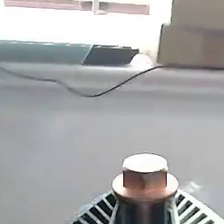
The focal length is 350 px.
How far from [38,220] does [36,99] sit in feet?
0.59

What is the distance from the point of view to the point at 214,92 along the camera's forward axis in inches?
18.43

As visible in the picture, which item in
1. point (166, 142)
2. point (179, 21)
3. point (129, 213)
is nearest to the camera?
point (129, 213)

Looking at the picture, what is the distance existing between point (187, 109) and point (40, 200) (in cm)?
24.9

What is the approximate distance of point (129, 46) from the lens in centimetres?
42.9

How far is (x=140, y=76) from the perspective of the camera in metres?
0.45

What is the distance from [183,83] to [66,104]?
0.16 meters

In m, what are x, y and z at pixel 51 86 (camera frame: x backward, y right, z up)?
(-0.466, -0.077, 0.032)

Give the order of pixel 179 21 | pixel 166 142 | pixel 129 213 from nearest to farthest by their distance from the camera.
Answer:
pixel 129 213, pixel 179 21, pixel 166 142

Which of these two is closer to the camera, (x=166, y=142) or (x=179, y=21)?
(x=179, y=21)

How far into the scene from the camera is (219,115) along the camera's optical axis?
0.49 meters

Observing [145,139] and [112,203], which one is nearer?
[112,203]

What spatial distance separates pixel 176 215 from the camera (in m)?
0.10

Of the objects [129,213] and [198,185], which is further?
[198,185]

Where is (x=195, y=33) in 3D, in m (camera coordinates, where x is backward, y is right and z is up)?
(-0.417, 0.099, 0.093)

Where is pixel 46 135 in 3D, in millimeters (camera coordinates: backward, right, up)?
(-485, -87, -32)

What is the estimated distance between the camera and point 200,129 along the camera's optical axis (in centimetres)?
49.5

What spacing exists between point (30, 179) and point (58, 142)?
0.07 metres

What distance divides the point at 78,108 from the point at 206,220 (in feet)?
1.27

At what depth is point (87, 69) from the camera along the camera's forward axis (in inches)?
17.82

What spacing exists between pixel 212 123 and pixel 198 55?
114mm

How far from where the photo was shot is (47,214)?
0.52 m

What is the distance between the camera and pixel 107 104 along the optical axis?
0.47 meters
